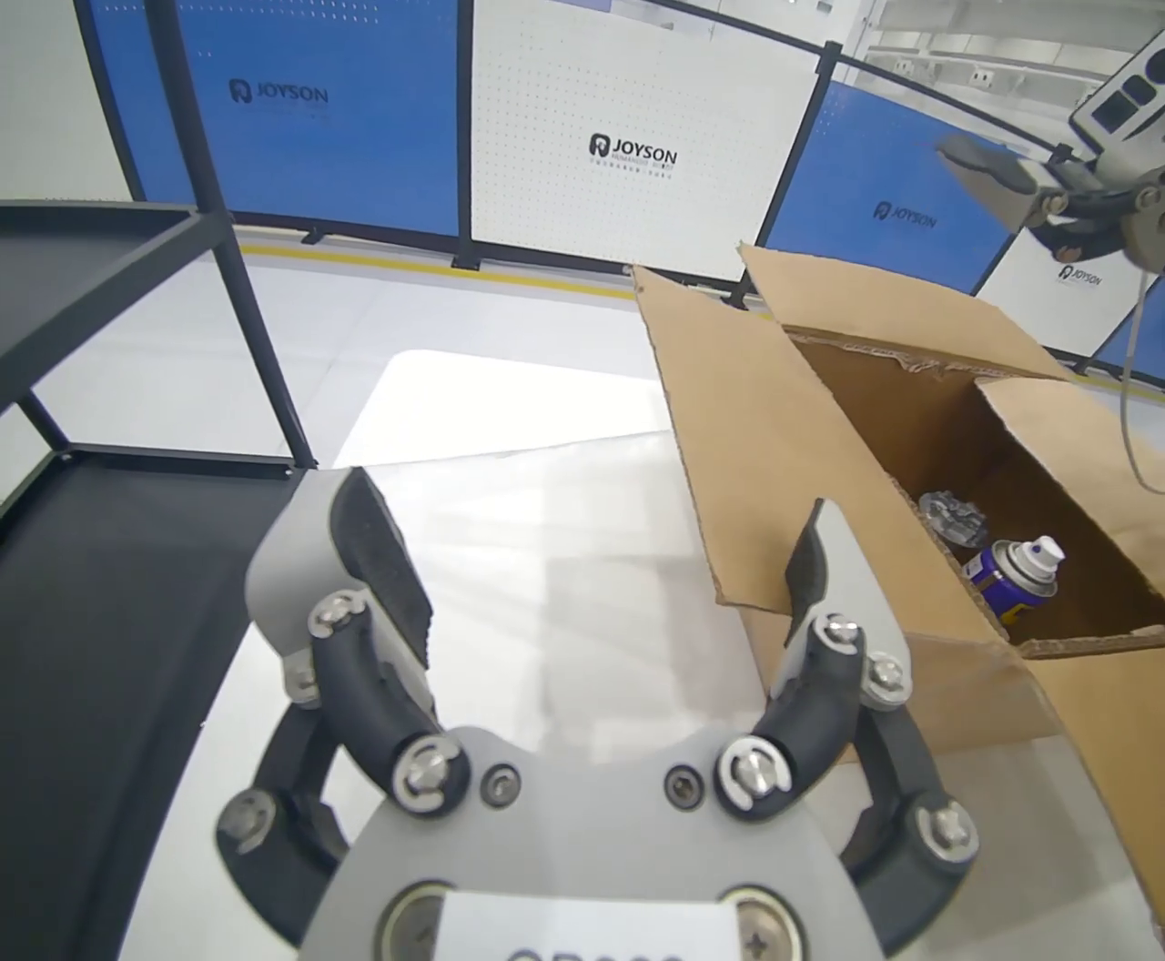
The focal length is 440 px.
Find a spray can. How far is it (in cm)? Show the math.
Position in the image: (1022, 569)
Endpoints: (997, 540), (1043, 603)
Size in pixels = sqrt((1043 - 997)^2 + (603 - 540)^2) = 78 px
Physical size ≈ 4.4 cm
Depth = focal length * physical size / size in pixels = 440 * 4.4 / 78 = 24.8 cm
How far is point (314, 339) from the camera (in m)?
1.527
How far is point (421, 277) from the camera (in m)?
1.996
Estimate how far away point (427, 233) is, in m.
2.067
